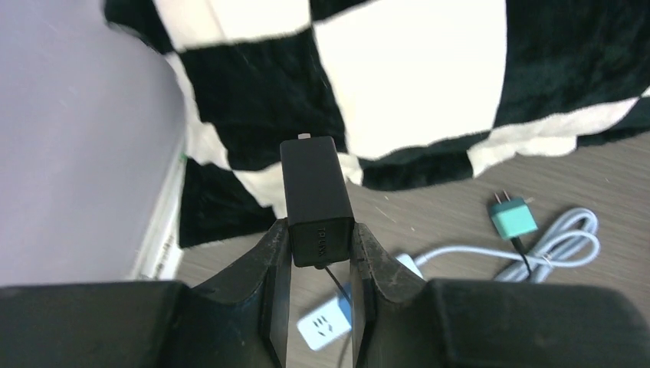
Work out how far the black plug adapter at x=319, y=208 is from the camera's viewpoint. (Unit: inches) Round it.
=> 5 in
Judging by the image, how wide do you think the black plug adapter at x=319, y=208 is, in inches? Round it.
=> 1 in
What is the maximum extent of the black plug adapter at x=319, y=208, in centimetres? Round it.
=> 6 cm
